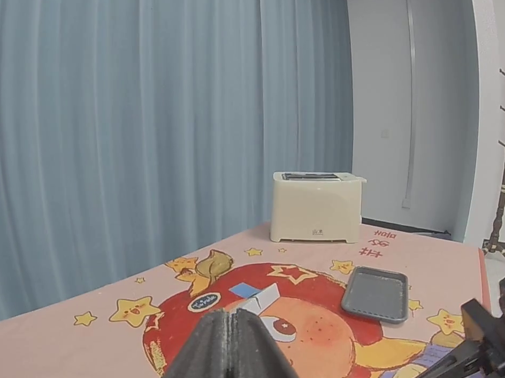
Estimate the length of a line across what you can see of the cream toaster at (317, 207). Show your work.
Physical size ≈ 22.1 cm
Endpoints: (271, 206), (361, 208)
Apparent size = √((361 − 271)² + (208 − 206)²) = 90 px
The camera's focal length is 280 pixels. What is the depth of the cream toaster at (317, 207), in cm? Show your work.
Distance = focal length × physical size / apparent size = 280 × 22.1 / 90 = 68.8 cm
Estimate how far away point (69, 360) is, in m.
0.291
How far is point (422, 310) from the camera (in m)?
0.361
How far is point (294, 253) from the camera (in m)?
0.610
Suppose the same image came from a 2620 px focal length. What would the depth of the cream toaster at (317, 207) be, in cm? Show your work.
Distance = focal length × physical size / apparent size = 2620 × 22.1 / 90 = 643.4 cm
